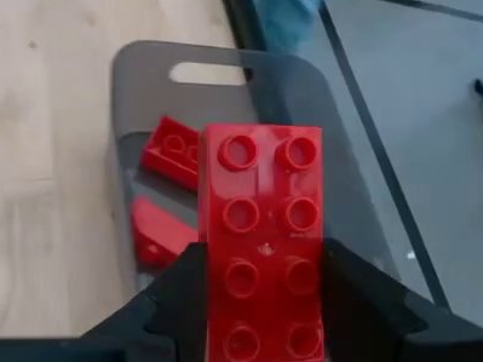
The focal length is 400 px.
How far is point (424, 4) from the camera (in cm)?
226.3
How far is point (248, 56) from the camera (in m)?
0.237
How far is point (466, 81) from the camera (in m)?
2.092
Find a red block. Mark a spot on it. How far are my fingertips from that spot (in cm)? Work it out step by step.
Where the fingertips would meet: pixel (257, 258), depth ≈ 10.9 cm
Red block: pixel (260, 229), depth ≈ 10.0 cm
Forward = object depth − fingertip depth = 10.0 − 10.9 = -0.9 cm
Right of the fingertips ≈ 0.0 cm
Down from the fingertips ≈ -0.9 cm
Straight-line distance = √(forward² + right² + down²) = √((-0.9)² + 0.0² + (-0.9)²) = 1.3 cm
